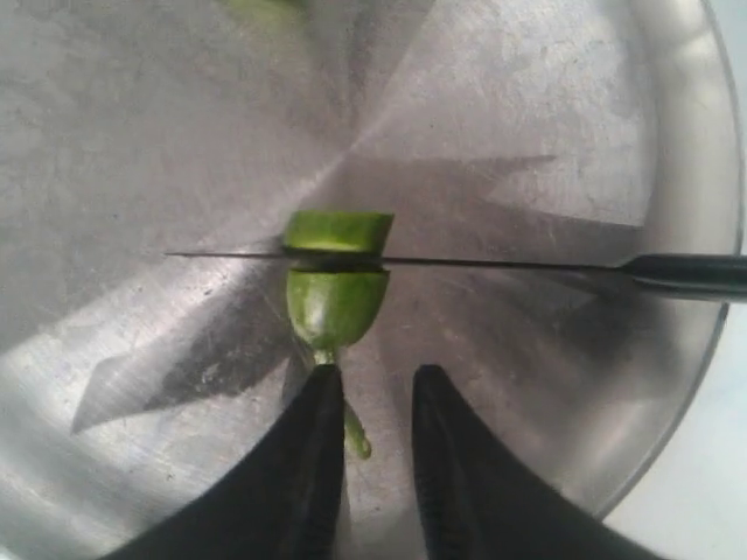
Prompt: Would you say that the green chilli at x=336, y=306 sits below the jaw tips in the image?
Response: No.

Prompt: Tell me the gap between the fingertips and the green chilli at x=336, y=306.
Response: 23 millimeters.

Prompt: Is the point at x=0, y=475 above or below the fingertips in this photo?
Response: Below.

